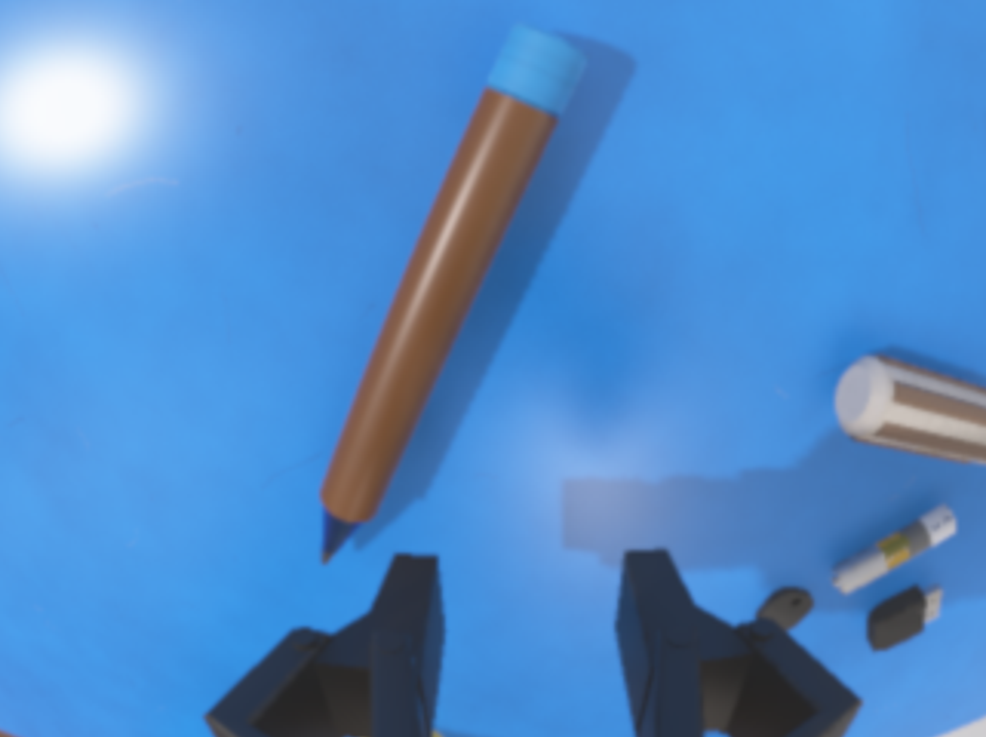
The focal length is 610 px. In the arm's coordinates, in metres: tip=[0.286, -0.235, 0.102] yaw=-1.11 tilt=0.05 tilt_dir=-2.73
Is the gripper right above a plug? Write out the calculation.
Plug: pixel (901, 615)
Where the gripper would land: (527, 492)
Gap right in the image ≈ 0.133 m
Gap up in the image ≈ -0.060 m
Image right, in the arm's axes = (cos(yaw), sin(yaw)) = (cos(-1.11), sin(-1.11)) = (0.445, -0.896)
Image up, in the arm's axes = (-sin(yaw), cos(yaw)) = (0.896, 0.445)
Move = gap right * image right + gap up * image up = 0.133 * (0.445, -0.896) + (-0.060) * (0.896, 0.445) = (0.005, -0.146) m
Target = tip + move = (0.286, -0.235) + (0.005, -0.146) = (0.291, -0.381) m
Length of the move = sqrt(0.005^2 + (-0.146)^2) = 0.146 m
Lined up (within 0.02 m)? 0.146 >= 0.02, so no
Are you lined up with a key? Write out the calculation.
Key: pixel (787, 606)
Where the gripper would land: (527, 492)
Gap right in the image ≈ 0.086 m
Gap up in the image ≈ -0.050 m
Image right, in the arm's axes = (cos(yaw), sin(yaw)) = (cos(-1.11), sin(-1.11)) = (0.445, -0.896)
Image up, in the arm's axes = (-sin(yaw), cos(yaw)) = (0.896, 0.445)
Move = gap right * image right + gap up * image up = 0.086 * (0.445, -0.896) + (-0.050) * (0.896, 0.445) = (-0.007, -0.099) m
Target = tip + move = (0.286, -0.235) + (-0.007, -0.099) = (0.279, -0.334) m
Length of the move = sqrt((-0.007)^2 + (-0.099)^2) = 0.099 m
Lined up (within 0.02 m)? 0.099 >= 0.02, so no
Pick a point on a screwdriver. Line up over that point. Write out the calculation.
Screwdriver: pixel (941, 416)
Where the gripper would land: (527, 492)
Gap right in the image ≈ 0.104 m
Gap up in the image ≈ 0.029 m
Image right, in the arm's axes = (cos(yaw), sin(yaw)) = (cos(-1.11), sin(-1.11)) = (0.445, -0.896)
Image up, in the arm's axes = (-sin(yaw), cos(yaw)) = (0.896, 0.445)
Move = gap right * image right + gap up * image up = 0.104 * (0.445, -0.896) + 0.029 * (0.896, 0.445) = (0.072, -0.080) m
Target = tip + move = (0.286, -0.235) + (0.072, -0.080) = (0.358, -0.315) m
Length of the move = sqrt(0.072^2 + (-0.080)^2) = 0.108 m
Lined up before moving (within 0.02 m)? 0.108 >= 0.02, so no
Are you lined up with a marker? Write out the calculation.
Marker: pixel (446, 271)
Where the gripper would land: (527, 492)
Gap right in the image ≈ -0.016 m
Gap up in the image ≈ 0.064 m
Image right, in the arm's axes = (cos(yaw), sin(yaw)) = (cos(-1.11), sin(-1.11)) = (0.445, -0.896)
Image up, in the arm's axes = (-sin(yaw), cos(yaw)) = (0.896, 0.445)
Move = gap right * image right + gap up * image up = -0.016 * (0.445, -0.896) + 0.064 * (0.896, 0.445) = (0.050, 0.043) m
Target = tip + move = (0.286, -0.235) + (0.050, 0.043) = (0.336, -0.192) m
Length of the move = sqrt(0.050^2 + 0.043^2) = 0.066 m
Lined up (within 0.02 m)? 0.066 >= 0.02, so no
